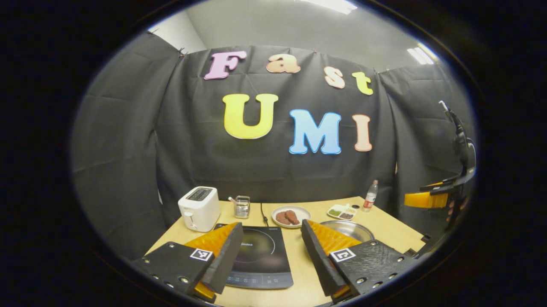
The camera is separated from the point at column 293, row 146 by 86.5 cm.
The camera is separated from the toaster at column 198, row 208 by 45.8 cm.
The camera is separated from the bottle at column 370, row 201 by 65.5 cm.
